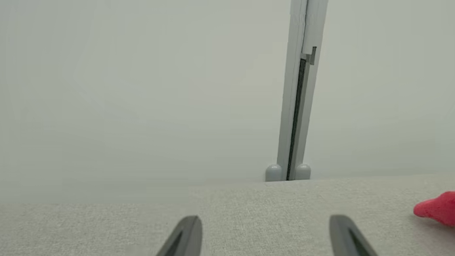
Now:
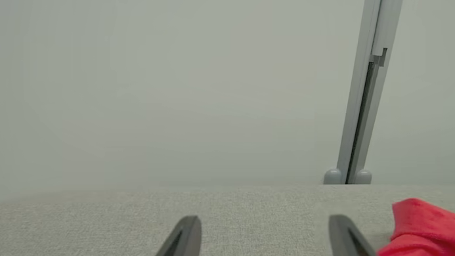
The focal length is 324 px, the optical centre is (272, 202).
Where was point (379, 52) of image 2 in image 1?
[309, 51]
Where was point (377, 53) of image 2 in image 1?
[307, 51]
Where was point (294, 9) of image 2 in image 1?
[222, 8]
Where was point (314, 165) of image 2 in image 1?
[252, 163]
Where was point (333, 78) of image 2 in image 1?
[267, 76]
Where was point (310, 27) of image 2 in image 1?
[239, 26]
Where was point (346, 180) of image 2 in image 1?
[287, 175]
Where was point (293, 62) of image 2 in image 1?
[226, 60]
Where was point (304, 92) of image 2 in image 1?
[239, 90]
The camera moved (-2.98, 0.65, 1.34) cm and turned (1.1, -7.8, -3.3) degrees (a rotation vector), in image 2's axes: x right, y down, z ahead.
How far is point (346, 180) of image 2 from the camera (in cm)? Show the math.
In image 1: (287, 175)
Lens distortion: small
Corrected for the turn = (287, 175) rotated by (-1.1, 7.8, 3.3) degrees = (333, 183)
Disparity in x = 333 - 346 = -13 px
Pixels from centre = 333 - 272 = 61 px
Depth = (focal length * move right - pixels from centre * move ahead) / disparity = (324 * (-2.98) - 61 * 1.34) / (-13) = (-965.52 - 81.74) / (-13) = -1047.26 / (-13) = 80.6 cm
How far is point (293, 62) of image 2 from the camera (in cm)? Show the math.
In image 1: (226, 60)
Lens distortion: small
Corrected for the turn = (226, 60) rotated by (-1.1, 7.8, 3.3) degrees = (278, 67)
Disparity in x = 278 - 293 = -15 px
Pixels from centre = 278 - 272 = 6 px
Depth = (focal length * move right - pixels from centre * move ahead) / disparity = (324 * (-2.98) - 6 * 1.34) / (-15) = (-965.52 - 8.04) / (-15) = -973.56 / (-15) = 64.9 cm
